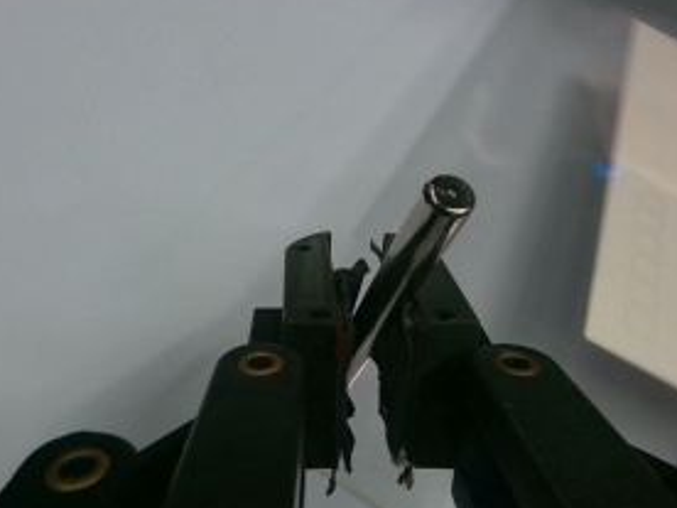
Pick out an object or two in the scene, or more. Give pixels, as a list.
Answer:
- small metal pin [418,244]

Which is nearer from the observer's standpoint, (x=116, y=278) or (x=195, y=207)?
(x=116, y=278)

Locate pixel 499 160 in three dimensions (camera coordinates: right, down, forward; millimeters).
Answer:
(68, -40, 233)

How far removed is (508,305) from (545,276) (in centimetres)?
2.3

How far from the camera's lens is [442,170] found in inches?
8.78

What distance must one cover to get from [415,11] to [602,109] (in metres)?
0.11

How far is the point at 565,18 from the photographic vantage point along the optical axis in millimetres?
315

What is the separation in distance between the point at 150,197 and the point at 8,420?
8.6 cm

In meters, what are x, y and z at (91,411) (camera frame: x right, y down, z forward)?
(-0.068, 0.044, 0.143)

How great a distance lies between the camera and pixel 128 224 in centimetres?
18.0

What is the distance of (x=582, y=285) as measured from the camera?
0.20m

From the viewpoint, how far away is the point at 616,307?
0.20 m

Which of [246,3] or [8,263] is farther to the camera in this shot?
[246,3]

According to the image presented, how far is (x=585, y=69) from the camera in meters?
0.29

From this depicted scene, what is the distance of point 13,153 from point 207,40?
10.2cm

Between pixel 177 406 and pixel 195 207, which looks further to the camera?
pixel 195 207

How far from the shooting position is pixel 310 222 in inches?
7.67

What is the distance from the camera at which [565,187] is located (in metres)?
0.23
